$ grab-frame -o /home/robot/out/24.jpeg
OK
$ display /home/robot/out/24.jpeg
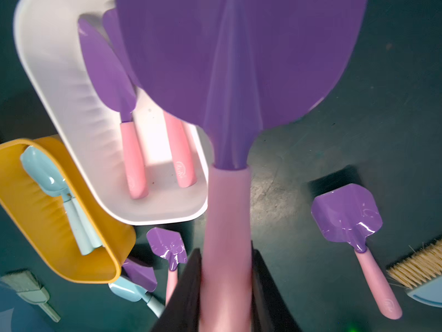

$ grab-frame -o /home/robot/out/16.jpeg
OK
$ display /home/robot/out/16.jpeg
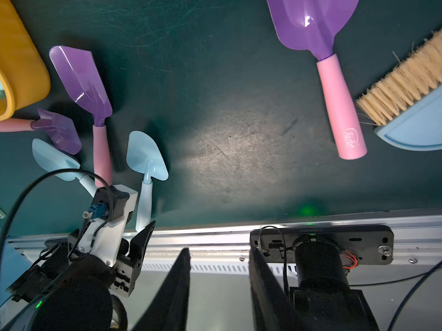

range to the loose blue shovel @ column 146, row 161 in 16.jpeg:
0.293 m
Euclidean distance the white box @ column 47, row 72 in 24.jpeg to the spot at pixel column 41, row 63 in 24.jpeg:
0.009 m
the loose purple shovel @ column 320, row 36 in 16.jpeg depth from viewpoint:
0.171 m
